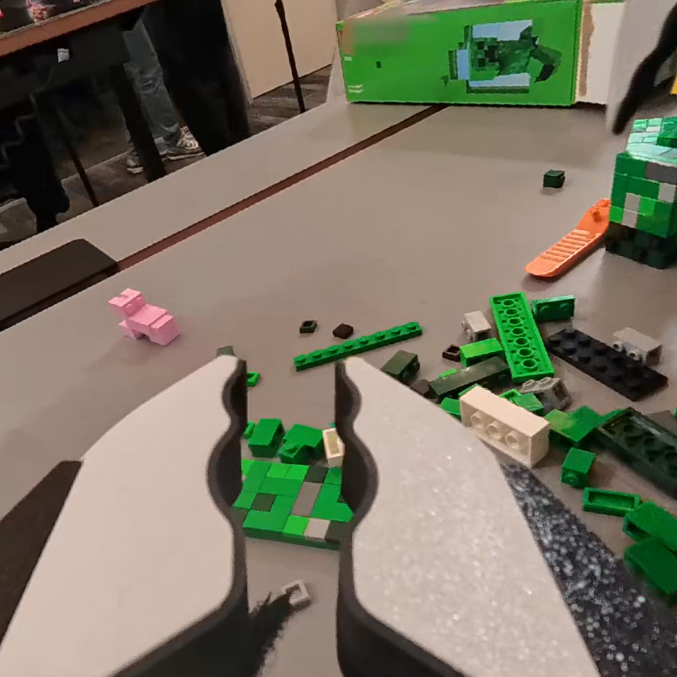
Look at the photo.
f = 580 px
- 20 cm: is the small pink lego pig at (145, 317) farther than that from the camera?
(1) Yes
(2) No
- 1
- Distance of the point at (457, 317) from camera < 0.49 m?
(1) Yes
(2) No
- 1
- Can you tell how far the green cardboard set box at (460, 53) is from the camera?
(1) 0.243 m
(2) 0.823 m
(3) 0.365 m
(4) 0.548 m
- 4
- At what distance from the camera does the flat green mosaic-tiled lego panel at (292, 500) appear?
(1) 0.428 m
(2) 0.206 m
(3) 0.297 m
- 2
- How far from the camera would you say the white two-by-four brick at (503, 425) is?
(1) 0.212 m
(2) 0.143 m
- 1
